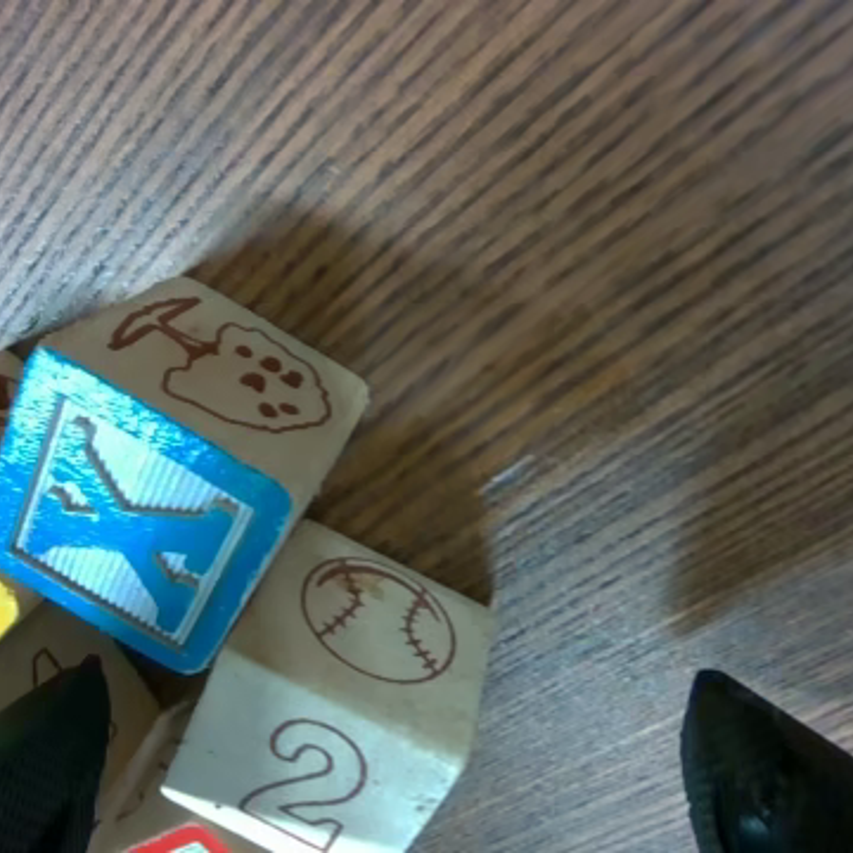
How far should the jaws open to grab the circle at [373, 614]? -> I'd estimate 20 mm.
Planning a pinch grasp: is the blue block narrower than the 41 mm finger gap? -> yes
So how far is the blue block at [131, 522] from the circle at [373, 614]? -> About 33 mm, straight-line.
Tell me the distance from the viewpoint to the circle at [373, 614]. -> The depth is 96 mm.
